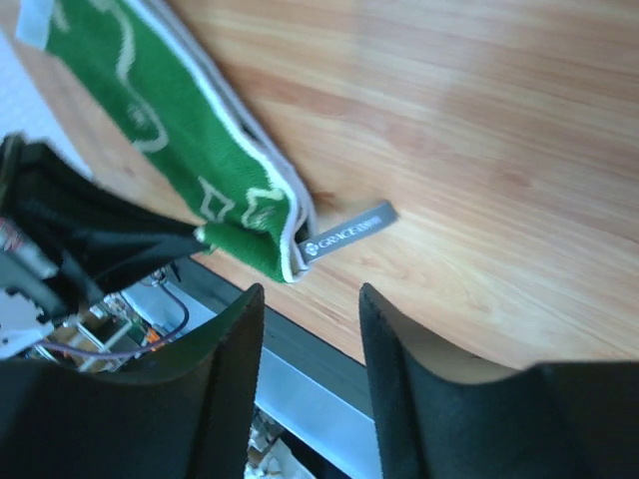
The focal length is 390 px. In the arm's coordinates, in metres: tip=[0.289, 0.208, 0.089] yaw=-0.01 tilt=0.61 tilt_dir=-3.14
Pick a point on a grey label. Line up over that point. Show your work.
Grey label: at (371, 222)
Spot straight below the gripper: (402, 182)
Gap right in the picture: about -0.008 m
Gap up in the picture: about -0.025 m
Picture right, in the arm's axes = (cos(yaw), sin(yaw)) = (cos(-0.01), sin(-0.01)) = (1.000, -0.010)
Picture up, in the arm's axes = (-sin(yaw), cos(yaw)) = (0.010, 1.000)
Move = gap right * picture right + gap up * picture up = -0.008 * (1.000, -0.010) + (-0.025) * (0.010, 1.000) = (-0.008, -0.025) m
New position = tip + move = (0.289, 0.208) + (-0.008, -0.025) = (0.281, 0.183) m
Distance to move = sqrt((-0.008)^2 + (-0.025)^2) = 0.026 m
Lined up to begin with (within 0.02 m)? 0.026 >= 0.02, so no
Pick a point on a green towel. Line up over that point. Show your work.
Green towel: at (127, 49)
Spot straight below the gripper: (402, 182)
Gap right in the picture: about -0.172 m
Gap up in the picture: about 0.027 m
Picture right, in the arm's axes = (cos(yaw), sin(yaw)) = (cos(-0.01), sin(-0.01)) = (1.000, -0.010)
Picture up, in the arm's axes = (-sin(yaw), cos(yaw)) = (0.010, 1.000)
Move = gap right * picture right + gap up * picture up = -0.172 * (1.000, -0.010) + 0.027 * (0.010, 1.000) = (-0.172, 0.029) m
New position = tip + move = (0.289, 0.208) + (-0.172, 0.029) = (0.117, 0.237) m
Distance to move = sqrt((-0.172)^2 + 0.029^2) = 0.174 m
Lined up to begin with (within 0.02 m)? 0.174 >= 0.02, so no
